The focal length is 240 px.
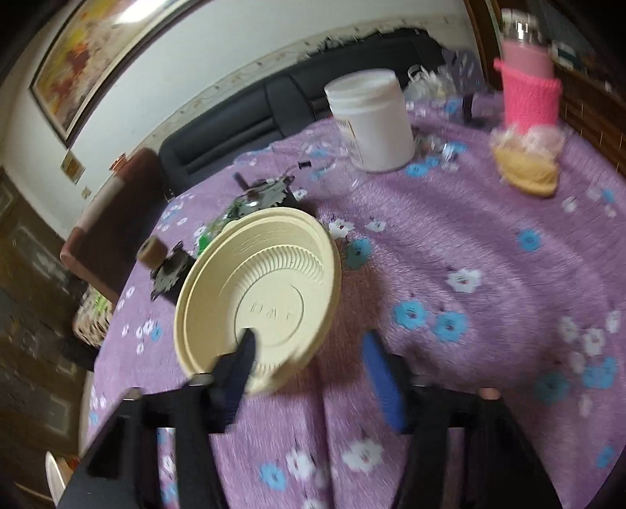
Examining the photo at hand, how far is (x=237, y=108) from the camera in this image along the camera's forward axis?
102.3 centimetres

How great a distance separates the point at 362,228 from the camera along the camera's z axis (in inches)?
8.72

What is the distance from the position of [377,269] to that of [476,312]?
0.287ft

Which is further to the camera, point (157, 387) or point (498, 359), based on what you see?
point (157, 387)

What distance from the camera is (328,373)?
16.1 centimetres

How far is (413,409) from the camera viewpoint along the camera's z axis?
6.3 centimetres

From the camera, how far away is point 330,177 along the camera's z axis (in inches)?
11.43

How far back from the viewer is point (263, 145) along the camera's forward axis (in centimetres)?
111.2

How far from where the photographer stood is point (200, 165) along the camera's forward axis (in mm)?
1217

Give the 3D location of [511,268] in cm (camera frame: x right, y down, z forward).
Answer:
(15.8, -0.1, 13.9)

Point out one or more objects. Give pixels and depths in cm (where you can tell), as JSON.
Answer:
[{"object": "white jar", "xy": [371, 121], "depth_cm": 21.2}, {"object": "pink knitted sleeve", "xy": [528, 94]}]

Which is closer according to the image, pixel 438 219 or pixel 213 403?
pixel 213 403

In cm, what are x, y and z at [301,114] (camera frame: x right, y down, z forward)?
(-3.6, -76.8, 100.4)

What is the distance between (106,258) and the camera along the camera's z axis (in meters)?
0.942

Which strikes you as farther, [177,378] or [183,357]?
[177,378]

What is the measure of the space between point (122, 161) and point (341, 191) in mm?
1663

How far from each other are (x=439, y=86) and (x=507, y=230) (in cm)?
90.0

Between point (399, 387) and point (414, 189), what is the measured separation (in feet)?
0.705
